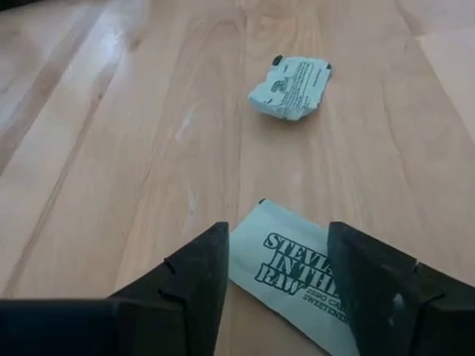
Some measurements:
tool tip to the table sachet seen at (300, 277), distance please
0.6 inches
